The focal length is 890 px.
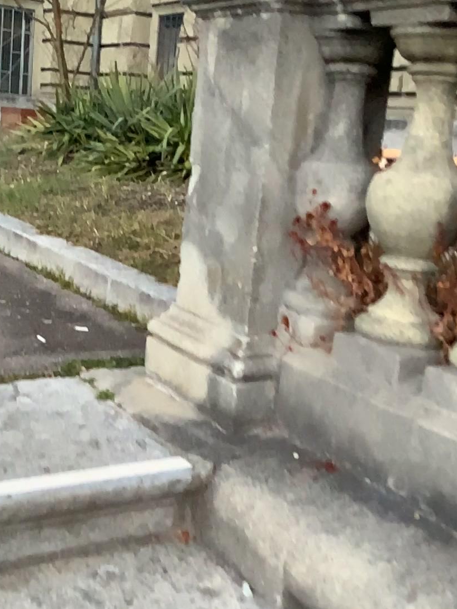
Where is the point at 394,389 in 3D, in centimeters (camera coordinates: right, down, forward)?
(31, 16, 173)

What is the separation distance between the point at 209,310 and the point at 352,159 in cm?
47

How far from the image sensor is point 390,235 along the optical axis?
1744mm

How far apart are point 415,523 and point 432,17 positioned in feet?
2.99

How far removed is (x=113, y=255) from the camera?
3426 mm

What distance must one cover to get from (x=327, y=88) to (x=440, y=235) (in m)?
0.44

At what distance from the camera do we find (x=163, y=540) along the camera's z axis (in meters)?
1.79

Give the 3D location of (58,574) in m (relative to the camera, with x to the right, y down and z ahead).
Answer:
(-0.31, 0.49, 1.61)

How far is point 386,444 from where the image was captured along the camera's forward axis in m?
1.70

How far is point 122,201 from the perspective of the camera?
4399 mm

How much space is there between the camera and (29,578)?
5.18ft

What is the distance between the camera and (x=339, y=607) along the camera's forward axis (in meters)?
1.44

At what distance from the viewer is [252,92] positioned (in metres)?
1.96

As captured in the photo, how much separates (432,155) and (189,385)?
0.78 metres

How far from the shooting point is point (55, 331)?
2.63m

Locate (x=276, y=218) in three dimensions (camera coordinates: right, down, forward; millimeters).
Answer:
(108, -192, 1979)
